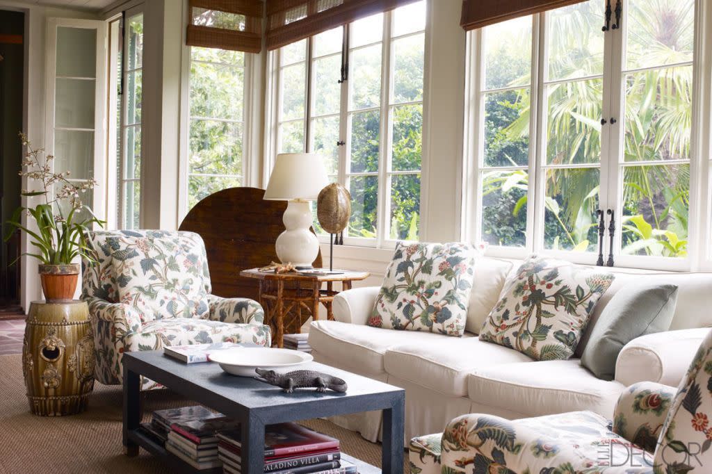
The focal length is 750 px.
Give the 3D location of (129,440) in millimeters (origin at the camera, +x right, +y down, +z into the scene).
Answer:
(-911, 821, 3029)

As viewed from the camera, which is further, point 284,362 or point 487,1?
point 487,1

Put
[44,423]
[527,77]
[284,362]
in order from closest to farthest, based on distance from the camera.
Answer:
1. [284,362]
2. [44,423]
3. [527,77]

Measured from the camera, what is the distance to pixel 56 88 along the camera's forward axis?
6898 mm

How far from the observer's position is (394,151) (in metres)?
5.09

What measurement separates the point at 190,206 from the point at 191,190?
0.13 metres

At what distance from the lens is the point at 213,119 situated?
625 cm

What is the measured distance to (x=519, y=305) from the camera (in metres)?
3.25

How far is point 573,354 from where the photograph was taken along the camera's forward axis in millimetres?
3131

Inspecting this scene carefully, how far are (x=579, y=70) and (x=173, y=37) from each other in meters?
3.47

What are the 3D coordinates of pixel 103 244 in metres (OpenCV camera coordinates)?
(-1.34, 0.04, 3.98)

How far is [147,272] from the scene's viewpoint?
3.98 metres

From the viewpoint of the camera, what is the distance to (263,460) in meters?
2.22

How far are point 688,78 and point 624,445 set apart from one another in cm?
212

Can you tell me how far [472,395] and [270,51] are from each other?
426 cm

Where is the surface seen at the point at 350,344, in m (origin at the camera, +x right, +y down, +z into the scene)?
(-0.03, 0.49, 3.46)

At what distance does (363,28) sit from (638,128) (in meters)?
2.41

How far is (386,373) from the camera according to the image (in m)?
3.29

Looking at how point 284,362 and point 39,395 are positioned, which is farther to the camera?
point 39,395

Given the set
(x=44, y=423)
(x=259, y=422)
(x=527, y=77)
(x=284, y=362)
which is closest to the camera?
(x=259, y=422)

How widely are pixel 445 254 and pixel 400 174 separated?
54.1 inches

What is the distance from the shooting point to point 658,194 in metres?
3.52

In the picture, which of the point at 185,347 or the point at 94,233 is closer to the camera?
the point at 185,347
